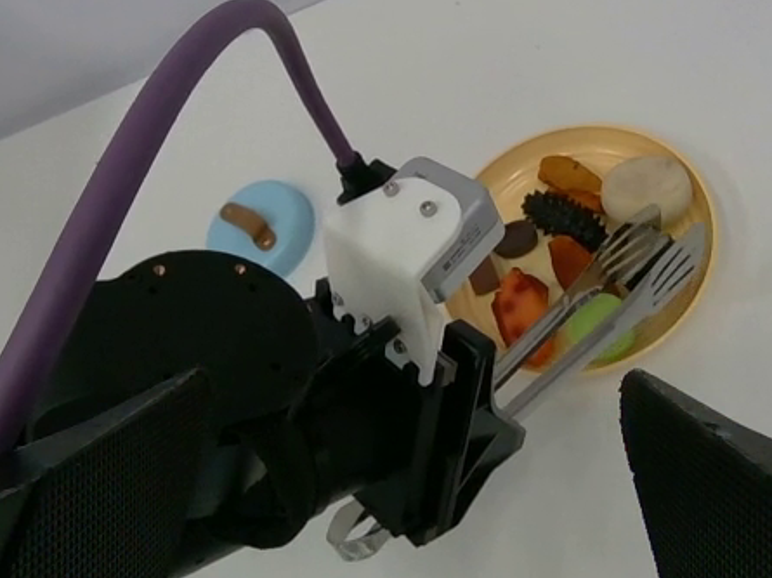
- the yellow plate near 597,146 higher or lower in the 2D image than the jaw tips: Higher.
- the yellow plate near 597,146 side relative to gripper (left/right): Right.
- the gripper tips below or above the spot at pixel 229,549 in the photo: Above.
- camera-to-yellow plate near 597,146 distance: 518 mm.
